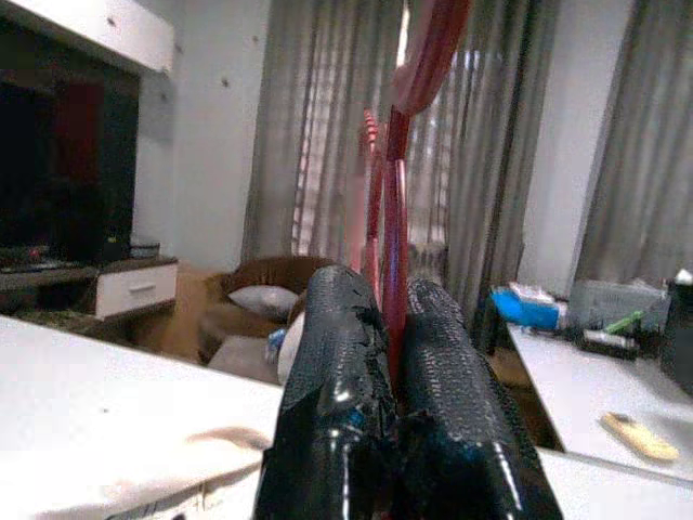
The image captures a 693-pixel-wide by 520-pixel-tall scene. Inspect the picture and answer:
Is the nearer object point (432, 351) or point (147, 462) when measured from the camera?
point (432, 351)

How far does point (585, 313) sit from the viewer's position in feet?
4.247

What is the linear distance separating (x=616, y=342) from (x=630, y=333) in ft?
0.304

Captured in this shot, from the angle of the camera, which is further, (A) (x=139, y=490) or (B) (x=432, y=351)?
(A) (x=139, y=490)

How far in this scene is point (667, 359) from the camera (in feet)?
3.490

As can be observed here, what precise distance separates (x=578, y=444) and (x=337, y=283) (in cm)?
76.8

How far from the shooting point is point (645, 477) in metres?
0.619

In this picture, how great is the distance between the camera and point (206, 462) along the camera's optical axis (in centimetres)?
32.6

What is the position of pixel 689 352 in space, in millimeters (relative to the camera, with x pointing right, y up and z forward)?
(762, -213, 968)

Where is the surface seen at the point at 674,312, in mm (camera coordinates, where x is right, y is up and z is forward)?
(828, -141, 1099)

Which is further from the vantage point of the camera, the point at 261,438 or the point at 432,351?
the point at 261,438

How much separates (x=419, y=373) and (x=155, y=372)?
0.828 meters

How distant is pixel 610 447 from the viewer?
2.253 feet

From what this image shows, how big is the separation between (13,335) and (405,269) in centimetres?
106.6

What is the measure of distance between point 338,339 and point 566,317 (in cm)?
142.5

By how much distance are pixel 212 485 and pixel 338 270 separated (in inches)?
12.05

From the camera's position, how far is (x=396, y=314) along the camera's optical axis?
77 millimetres

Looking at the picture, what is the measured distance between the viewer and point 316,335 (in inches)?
2.69

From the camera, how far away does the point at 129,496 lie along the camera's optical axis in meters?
0.295

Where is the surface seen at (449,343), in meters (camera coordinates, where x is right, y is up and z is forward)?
(0.017, -0.014, 0.070)

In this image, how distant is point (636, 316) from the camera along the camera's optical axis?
1218 millimetres
